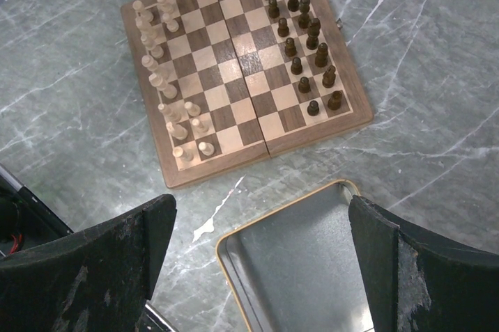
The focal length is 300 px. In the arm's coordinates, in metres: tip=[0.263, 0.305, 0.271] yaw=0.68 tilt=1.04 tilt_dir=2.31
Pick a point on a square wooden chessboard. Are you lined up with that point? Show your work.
Square wooden chessboard: at (225, 60)
Where the gripper would land, going straight down: (284, 208)
Gap right in the picture ≈ -0.082 m
Gap up in the picture ≈ 0.202 m
Picture right, in the arm's axes = (cos(yaw), sin(yaw)) = (cos(0.68), sin(0.68)) = (0.778, 0.629)
Picture up, in the arm's axes = (-sin(yaw), cos(yaw)) = (-0.629, 0.778)
Move = gap right × picture right + gap up × picture up = -0.082 × (0.778, 0.629) + 0.202 × (-0.629, 0.778) = (-0.191, 0.106) m
New position = tip + move = (0.263, 0.305) + (-0.191, 0.106) = (0.072, 0.411) m
Distance to move = √((-0.191)² + 0.106²) = 0.218 m
Lined up (within 0.02 m)? 0.218 ≥ 0.02, so no
